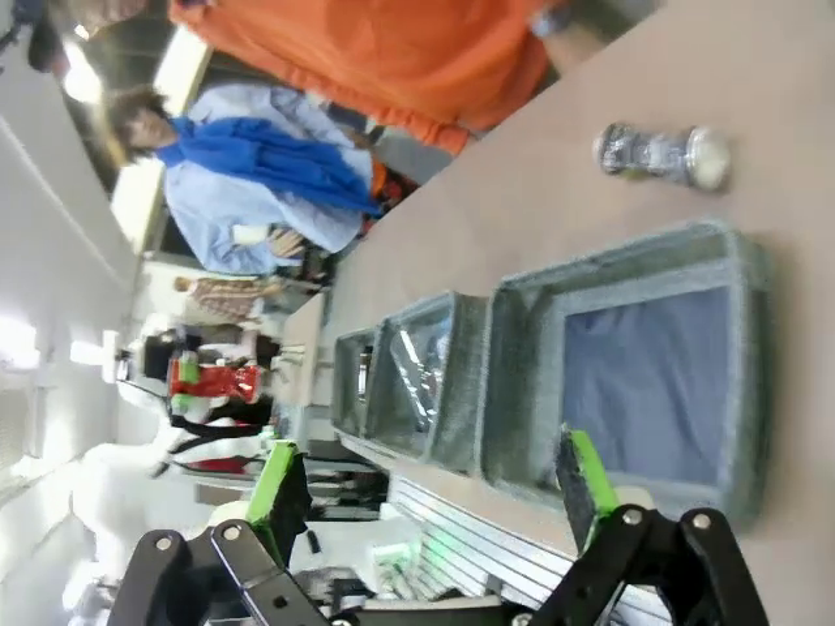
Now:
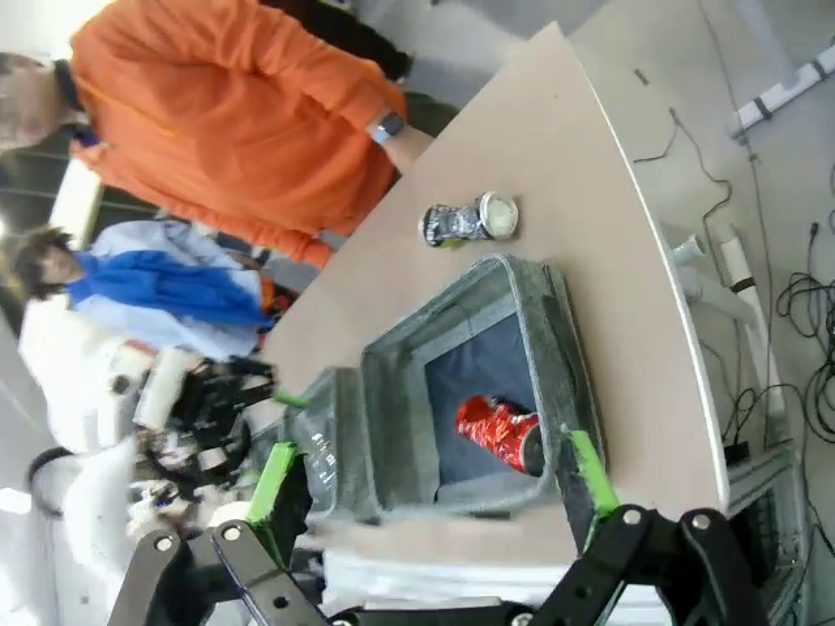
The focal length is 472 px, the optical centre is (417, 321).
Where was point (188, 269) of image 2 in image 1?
[294, 142]
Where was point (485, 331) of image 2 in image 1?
[660, 300]
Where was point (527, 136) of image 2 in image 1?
[748, 68]
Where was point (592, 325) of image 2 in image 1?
[800, 340]
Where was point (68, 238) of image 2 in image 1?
[164, 100]
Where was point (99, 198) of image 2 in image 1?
[207, 61]
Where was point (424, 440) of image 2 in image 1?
[549, 405]
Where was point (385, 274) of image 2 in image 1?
[530, 188]
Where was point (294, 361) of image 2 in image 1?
[401, 262]
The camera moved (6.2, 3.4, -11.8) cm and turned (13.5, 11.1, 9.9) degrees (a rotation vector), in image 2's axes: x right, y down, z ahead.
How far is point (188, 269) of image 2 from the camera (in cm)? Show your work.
In image 1: (294, 142)
Lens distortion: too large to triangulate
Depth by eye ≈ 134.0 cm
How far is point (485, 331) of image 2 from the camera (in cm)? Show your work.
In image 1: (660, 300)
Lens distortion: too large to triangulate
Depth by eye ≈ 53.4 cm
